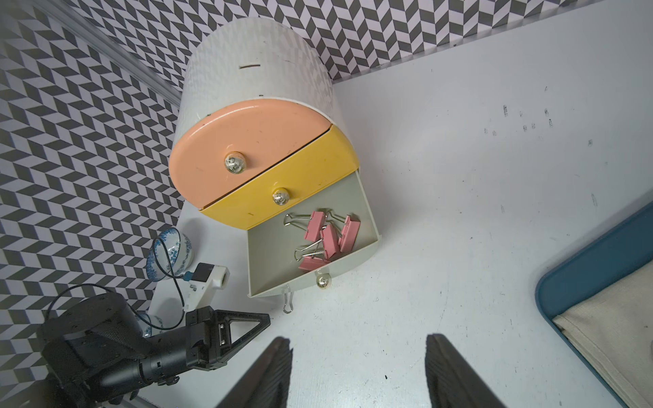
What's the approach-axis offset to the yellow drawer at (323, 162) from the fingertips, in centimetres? 23.4 centimeters
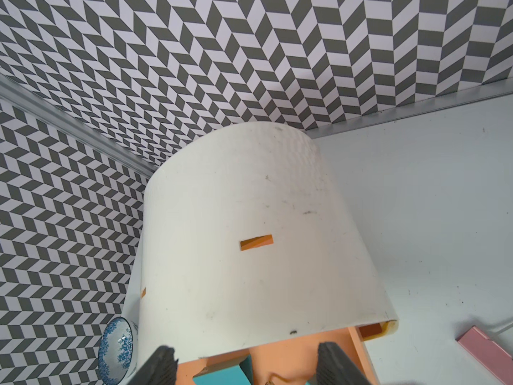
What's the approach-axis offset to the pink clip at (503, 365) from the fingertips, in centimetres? 8.3 centimeters
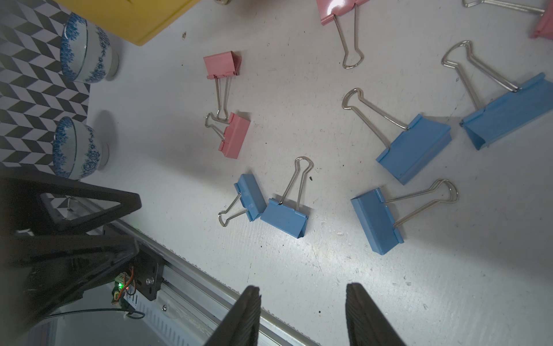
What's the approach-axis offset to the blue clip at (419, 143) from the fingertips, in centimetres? 9.0 centimeters
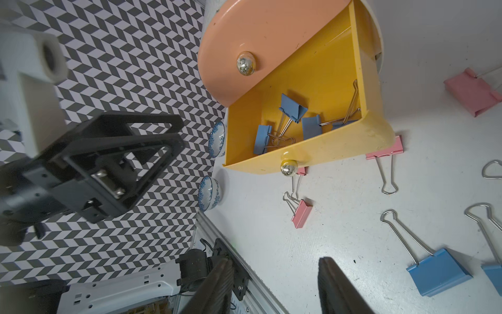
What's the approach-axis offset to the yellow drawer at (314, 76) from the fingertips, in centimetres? 21.3 centimeters
